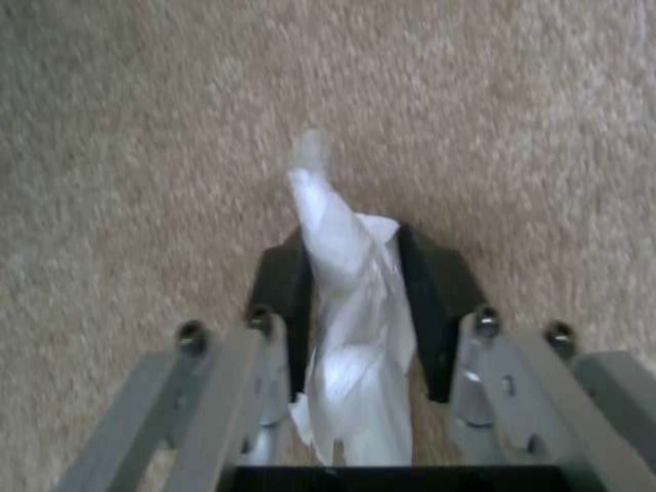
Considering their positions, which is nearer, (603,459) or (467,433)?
(603,459)

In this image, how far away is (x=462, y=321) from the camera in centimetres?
9.1

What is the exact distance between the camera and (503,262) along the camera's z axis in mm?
163

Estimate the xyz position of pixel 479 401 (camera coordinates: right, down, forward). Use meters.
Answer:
(0.040, 0.032, 0.090)

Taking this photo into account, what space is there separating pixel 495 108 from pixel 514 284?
2.51 inches

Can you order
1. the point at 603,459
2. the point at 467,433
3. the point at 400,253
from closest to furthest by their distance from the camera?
the point at 603,459
the point at 467,433
the point at 400,253

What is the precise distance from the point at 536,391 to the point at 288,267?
0.069 metres

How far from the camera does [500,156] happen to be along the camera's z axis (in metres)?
0.160

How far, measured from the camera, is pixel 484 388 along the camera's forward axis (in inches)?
3.42

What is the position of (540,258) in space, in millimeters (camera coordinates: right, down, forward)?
(102, 5, 161)

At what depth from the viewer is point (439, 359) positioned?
3.86 inches

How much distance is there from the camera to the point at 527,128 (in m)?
0.157

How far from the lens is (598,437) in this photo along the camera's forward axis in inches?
2.32

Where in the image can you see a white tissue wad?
[352, 300]

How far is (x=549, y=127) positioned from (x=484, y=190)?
36mm

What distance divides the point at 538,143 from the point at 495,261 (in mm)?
46

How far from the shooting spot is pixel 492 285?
0.162 meters

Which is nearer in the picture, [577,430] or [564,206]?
[577,430]
